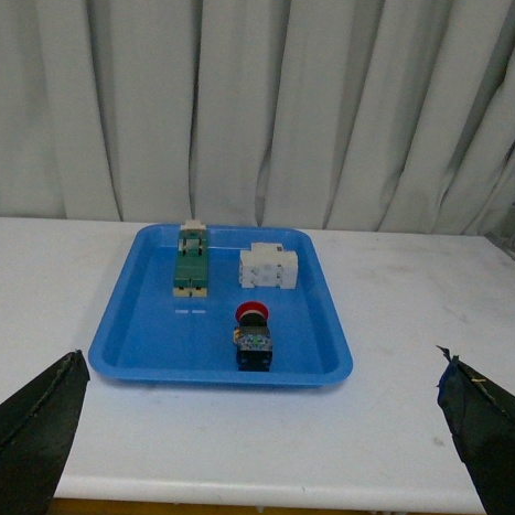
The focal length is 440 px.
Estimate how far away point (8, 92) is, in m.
0.639
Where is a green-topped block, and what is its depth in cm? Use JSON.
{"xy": [189, 258], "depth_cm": 59.6}
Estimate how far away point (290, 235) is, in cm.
66.5
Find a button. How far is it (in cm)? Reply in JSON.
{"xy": [253, 338], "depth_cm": 45.3}
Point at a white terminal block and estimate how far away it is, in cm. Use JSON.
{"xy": [266, 265], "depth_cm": 57.6}
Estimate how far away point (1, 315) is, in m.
0.530
